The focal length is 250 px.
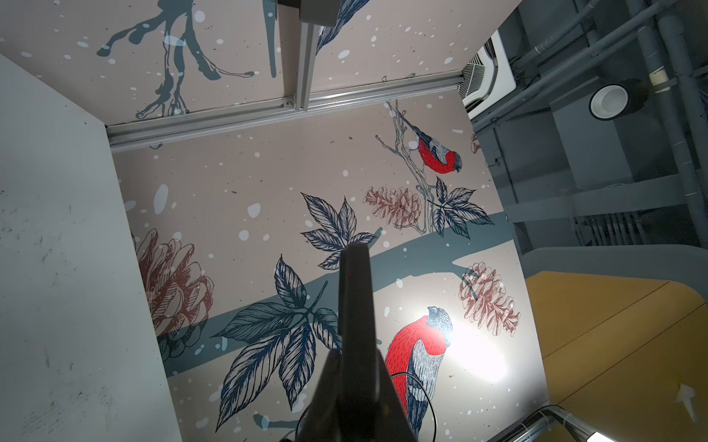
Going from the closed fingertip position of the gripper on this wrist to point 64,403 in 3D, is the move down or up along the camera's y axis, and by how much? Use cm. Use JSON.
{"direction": "down", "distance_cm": 15.1}

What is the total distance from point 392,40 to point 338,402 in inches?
26.21

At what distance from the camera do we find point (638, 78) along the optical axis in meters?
1.395

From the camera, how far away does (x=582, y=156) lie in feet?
5.702

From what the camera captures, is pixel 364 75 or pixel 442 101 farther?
pixel 442 101

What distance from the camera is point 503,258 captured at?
0.752 meters

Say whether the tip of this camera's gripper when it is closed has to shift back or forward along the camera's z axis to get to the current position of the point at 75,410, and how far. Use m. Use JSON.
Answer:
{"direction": "forward", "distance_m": 0.203}

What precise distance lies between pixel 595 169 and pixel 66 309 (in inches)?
97.41

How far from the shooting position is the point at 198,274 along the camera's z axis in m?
0.574

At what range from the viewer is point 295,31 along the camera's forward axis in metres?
0.463

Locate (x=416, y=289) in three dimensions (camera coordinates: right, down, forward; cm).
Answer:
(17.4, 18.9, 68.1)

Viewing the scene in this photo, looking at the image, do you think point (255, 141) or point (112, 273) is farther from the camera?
point (255, 141)

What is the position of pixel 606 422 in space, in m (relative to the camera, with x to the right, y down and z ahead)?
(0.925, 0.706, 0.907)

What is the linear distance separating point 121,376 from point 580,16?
2409mm

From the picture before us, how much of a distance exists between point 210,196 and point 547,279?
6.791 feet

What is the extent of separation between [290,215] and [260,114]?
253mm

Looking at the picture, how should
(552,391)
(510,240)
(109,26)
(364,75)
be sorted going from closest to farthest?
(109,26) → (364,75) → (510,240) → (552,391)

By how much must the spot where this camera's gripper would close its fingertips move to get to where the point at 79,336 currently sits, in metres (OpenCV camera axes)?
(-0.357, 0.098, 0.232)

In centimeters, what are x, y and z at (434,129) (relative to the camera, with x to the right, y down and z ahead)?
(25.4, -24.8, 76.7)

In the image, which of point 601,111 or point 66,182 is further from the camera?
point 601,111

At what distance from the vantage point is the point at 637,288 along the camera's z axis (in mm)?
1267

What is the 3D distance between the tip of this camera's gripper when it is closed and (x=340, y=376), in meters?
0.027

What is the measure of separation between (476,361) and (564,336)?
69.0cm

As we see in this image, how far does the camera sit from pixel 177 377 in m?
0.548

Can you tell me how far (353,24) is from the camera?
0.493 m

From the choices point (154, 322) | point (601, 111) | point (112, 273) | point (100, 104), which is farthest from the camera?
point (601, 111)

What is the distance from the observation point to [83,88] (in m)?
0.433
